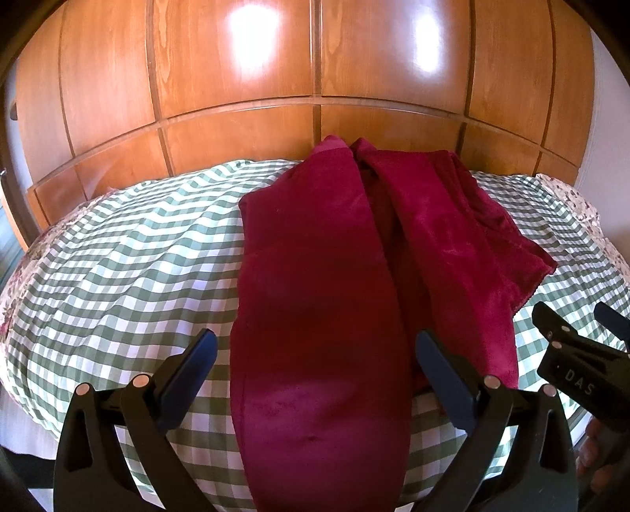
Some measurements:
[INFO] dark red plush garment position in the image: (x=315, y=299)
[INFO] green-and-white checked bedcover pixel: (x=130, y=252)
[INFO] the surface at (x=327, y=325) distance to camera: 20.2 centimeters
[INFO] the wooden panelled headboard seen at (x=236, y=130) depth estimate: 52.8 centimeters
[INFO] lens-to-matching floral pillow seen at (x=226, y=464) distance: not found
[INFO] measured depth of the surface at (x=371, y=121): 52.8 centimeters
